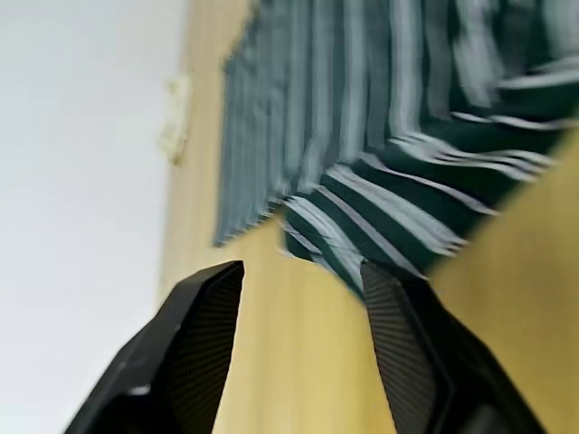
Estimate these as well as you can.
In the comparison between the point at [308, 259] and the point at [288, 136], the closer to the camera is the point at [308, 259].
The range from the camera to the point at [297, 181] is 25.0 centimetres.
Of the point at [214, 306] and the point at [270, 170], the more distant from the viewpoint is the point at [270, 170].
